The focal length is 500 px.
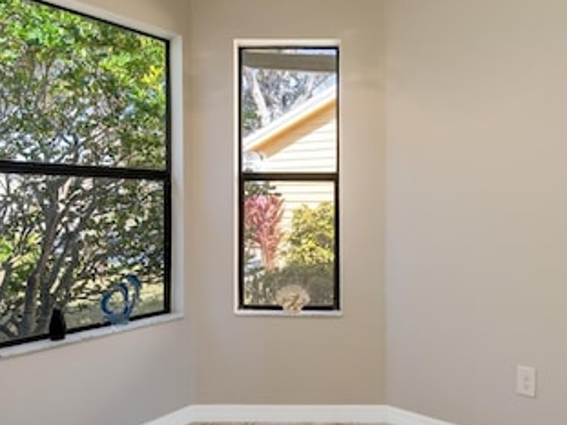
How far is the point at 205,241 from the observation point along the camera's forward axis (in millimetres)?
2851

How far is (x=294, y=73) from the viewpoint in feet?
9.43

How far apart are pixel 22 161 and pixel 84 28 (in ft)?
2.37

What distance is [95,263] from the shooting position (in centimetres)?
258

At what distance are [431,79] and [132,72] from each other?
157 centimetres

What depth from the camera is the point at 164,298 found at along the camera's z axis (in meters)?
2.85

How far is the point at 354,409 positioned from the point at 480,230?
1228mm

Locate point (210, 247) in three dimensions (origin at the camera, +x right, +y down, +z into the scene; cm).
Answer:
(-40, 20, 285)

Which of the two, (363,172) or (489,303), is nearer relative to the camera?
(489,303)

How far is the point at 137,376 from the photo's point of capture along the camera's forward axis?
2.62 m

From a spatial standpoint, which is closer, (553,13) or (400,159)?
(553,13)

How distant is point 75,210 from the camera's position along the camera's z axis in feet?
8.22

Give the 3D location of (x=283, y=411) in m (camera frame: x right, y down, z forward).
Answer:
(0.01, 1.11, 2.79)

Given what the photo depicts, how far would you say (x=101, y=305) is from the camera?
2.57m

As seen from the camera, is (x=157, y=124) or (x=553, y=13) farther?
(x=157, y=124)

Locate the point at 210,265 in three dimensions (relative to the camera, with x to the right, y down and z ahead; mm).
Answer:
(-396, 298, 2849)

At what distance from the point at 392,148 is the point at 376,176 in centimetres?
18

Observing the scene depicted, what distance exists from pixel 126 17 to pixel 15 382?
176 centimetres

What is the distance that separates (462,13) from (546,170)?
0.90m

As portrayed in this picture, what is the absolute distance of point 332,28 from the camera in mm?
2738

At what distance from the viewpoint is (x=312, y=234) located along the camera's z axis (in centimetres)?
287
